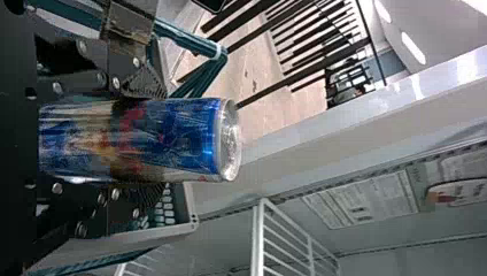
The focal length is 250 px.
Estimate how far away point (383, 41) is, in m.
4.24
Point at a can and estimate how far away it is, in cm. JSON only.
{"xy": [147, 140], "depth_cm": 14.4}
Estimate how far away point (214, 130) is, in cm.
13.9
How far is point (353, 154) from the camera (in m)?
0.29
